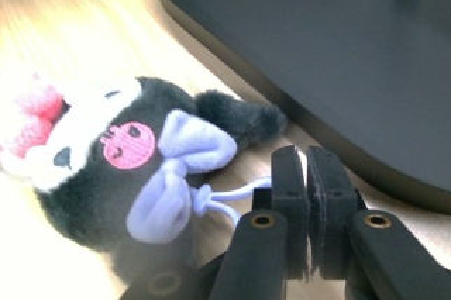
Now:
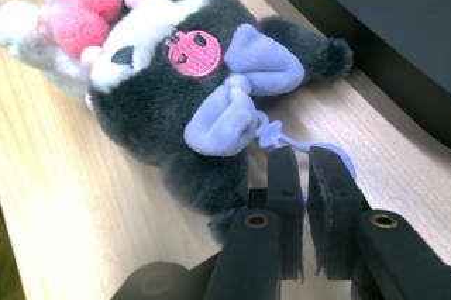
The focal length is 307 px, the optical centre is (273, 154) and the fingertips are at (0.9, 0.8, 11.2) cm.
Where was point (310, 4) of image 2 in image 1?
[245, 73]
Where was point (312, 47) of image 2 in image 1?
[244, 117]
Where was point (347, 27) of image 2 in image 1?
[277, 94]
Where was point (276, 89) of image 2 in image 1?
[211, 166]
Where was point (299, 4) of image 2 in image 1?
[238, 71]
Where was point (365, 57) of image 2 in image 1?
[300, 114]
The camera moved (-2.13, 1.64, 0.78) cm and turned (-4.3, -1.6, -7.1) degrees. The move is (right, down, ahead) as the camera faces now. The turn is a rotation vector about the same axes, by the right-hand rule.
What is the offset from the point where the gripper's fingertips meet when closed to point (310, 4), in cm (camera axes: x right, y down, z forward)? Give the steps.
Match in image 1: (245, 73)
Lens distortion: small
Without the rotation = (245, 73) rotated by (4.3, 1.6, 7.1) degrees = (265, 46)
Disparity in x = 265 - 310 = -45 px
Pixels from centre = 265 - 273 = -8 px
Depth = (focal length · move right - pixels from centre · move ahead) / disparity = (307 · (-2.13) - (-8) · 0.78) / (-45) = (-653.91 - (-6.24)) / (-45) = -647.67 / (-45) = 14.4 cm
Right of the camera = (x - centre x) · depth / focal length = (310 - 273) · 14.4 / 307 = 1.7 cm
Down from the camera = (y - centre y) · depth / focal length = (4 - 154) · 14.4 / 307 = -7.0 cm
Offset = (right, down, depth) - fingertips = (1.7, -7.0, 14.4) - (0.9, 0.8, 11.2) = (0.8, -7.8, 3.2) cm
Between the fingers? no
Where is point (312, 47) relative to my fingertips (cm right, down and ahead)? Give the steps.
Match in image 1: (244, 117)
Lens distortion: small
Without the rotation = (244, 117) rotated by (4.3, 1.6, 7.1) degrees = (259, 91)
Disparity in x = 259 - 312 = -53 px
Pixels from centre = 259 - 273 = -14 px
Depth = (focal length · move right - pixels from centre · move ahead) / disparity = (307 · (-2.13) - (-14) · 0.78) / (-53) = (-653.91 - (-10.92)) / (-53) = -642.99 / (-53) = 12.1 cm
Right of the camera = (x - centre x) · depth / focal length = (312 - 273) · 12.1 / 307 = 1.5 cm
Down from the camera = (y - centre y) · depth / focal length = (47 - 154) · 12.1 / 307 = -4.2 cm
Offset = (right, down, depth) - fingertips = (1.5, -4.2, 12.1) - (0.9, 0.8, 11.2) = (0.6, -5.0, 0.9) cm
Between the fingers? no
